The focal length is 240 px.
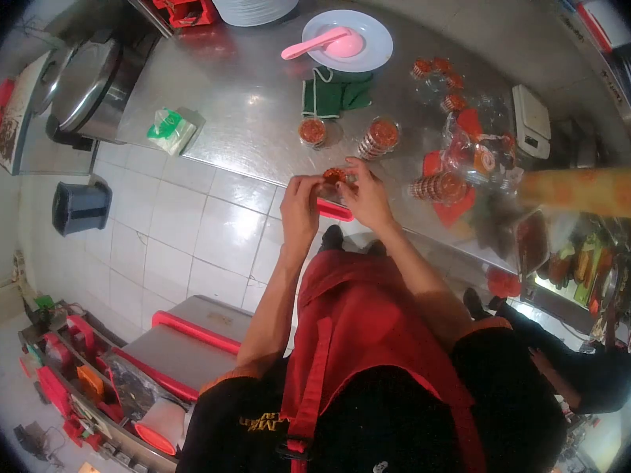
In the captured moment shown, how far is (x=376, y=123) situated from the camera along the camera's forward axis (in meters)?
0.38

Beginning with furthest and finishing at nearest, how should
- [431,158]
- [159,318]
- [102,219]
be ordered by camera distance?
[102,219] → [159,318] → [431,158]

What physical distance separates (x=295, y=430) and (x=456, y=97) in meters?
0.73

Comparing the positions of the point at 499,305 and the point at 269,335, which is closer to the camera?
the point at 269,335

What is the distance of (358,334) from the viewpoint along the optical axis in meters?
0.31

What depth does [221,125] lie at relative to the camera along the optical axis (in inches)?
20.21

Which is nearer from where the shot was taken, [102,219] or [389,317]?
[389,317]

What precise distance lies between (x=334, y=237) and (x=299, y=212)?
954 millimetres

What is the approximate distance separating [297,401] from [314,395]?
21 millimetres

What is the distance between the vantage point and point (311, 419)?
18.9 centimetres

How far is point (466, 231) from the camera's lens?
1.760 feet

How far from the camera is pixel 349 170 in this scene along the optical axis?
509mm

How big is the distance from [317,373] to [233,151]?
48.7 centimetres

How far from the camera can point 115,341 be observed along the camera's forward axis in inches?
49.18

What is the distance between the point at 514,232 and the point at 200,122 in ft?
2.70

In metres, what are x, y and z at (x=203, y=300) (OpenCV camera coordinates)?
(-0.789, 0.449, 1.541)

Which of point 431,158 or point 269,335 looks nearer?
point 269,335

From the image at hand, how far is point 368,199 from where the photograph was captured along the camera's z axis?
1.391 feet

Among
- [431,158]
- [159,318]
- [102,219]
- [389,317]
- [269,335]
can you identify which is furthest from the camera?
[102,219]

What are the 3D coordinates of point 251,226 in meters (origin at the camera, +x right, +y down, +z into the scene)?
(-0.406, -0.061, 1.502)

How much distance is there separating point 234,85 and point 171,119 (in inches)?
7.09

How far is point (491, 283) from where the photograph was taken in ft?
4.01

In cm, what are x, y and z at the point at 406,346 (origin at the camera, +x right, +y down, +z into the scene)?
(11.6, 14.1, 27.3)
